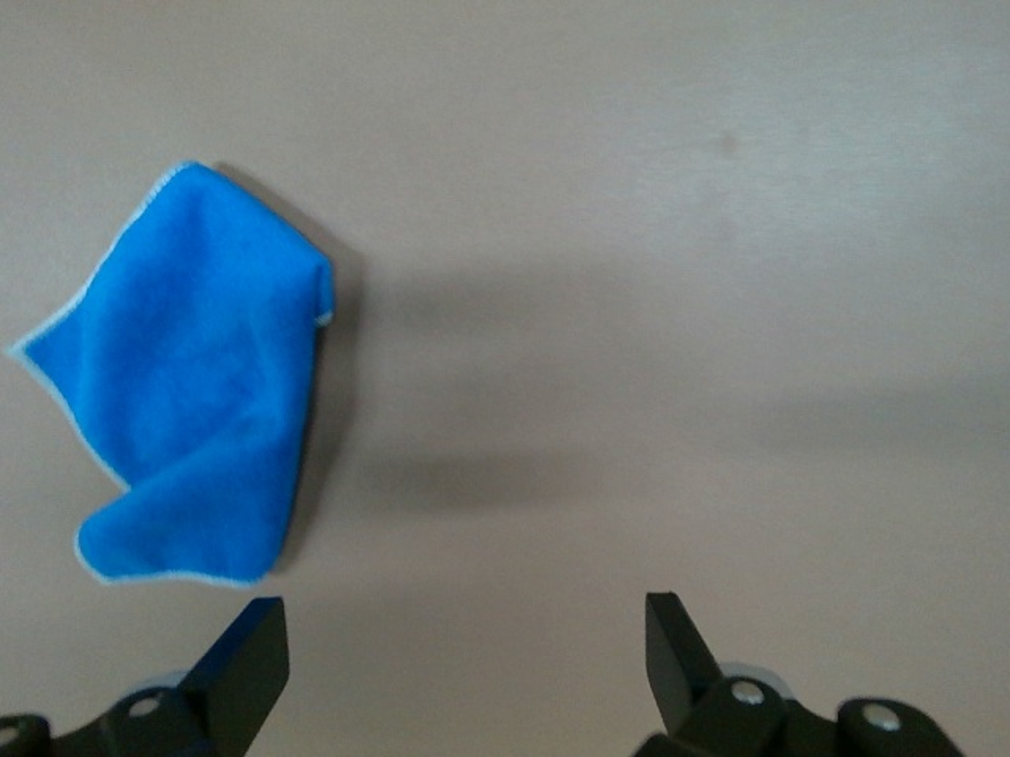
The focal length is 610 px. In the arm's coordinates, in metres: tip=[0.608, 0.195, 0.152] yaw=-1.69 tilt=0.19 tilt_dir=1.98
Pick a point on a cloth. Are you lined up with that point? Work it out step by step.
Cloth: at (198, 396)
Going straight down, the gripper lands at: (536, 431)
Gap right in the picture: about -0.189 m
Gap up in the picture: about 0.015 m
Picture right, in the arm's axes = (cos(yaw), sin(yaw)) = (cos(-1.69), sin(-1.69)) = (-0.119, -0.993)
Picture up, in the arm's axes = (-sin(yaw), cos(yaw)) = (0.993, -0.119)
Move = gap right * picture right + gap up * picture up = -0.189 * (-0.119, -0.993) + 0.015 * (0.993, -0.119) = (0.037, 0.186) m
New position = tip + move = (0.608, 0.195) + (0.037, 0.186) = (0.645, 0.381) m
Distance to move = sqrt(0.037^2 + 0.186^2) = 0.190 m
Lined up (within 0.02 m)? 0.190 >= 0.02, so no
